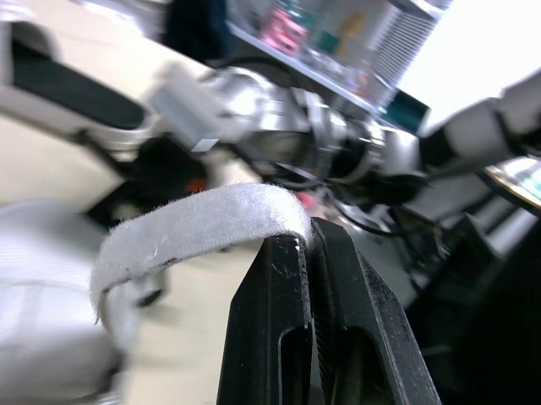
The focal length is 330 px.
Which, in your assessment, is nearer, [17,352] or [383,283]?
[383,283]

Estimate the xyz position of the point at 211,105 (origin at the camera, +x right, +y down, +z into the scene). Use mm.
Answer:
(-33, -53, 183)

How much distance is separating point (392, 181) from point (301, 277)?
0.983 ft

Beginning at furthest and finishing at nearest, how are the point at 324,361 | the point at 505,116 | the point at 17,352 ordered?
1. the point at 505,116
2. the point at 17,352
3. the point at 324,361

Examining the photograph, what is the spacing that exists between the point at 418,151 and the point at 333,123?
10.7 centimetres

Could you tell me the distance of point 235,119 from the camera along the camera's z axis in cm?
19.4

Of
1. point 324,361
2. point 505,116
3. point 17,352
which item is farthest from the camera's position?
point 505,116

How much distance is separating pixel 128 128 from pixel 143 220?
0.913 feet

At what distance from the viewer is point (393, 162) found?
1.080 ft

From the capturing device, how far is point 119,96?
0.36 meters

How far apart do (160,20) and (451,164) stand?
940mm

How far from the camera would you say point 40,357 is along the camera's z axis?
0.513 feet

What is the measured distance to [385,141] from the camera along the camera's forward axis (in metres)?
0.33

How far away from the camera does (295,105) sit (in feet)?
0.87

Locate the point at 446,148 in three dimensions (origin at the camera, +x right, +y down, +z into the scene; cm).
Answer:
(16.5, -5.0, 30.9)

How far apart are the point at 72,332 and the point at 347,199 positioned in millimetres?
283

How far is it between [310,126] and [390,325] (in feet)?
0.74

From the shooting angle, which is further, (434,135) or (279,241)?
(434,135)

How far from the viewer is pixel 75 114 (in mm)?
300

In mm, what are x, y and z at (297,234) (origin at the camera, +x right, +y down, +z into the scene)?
(6, 8, 78)

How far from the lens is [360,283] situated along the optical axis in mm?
65

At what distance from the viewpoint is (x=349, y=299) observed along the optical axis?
0.203 feet
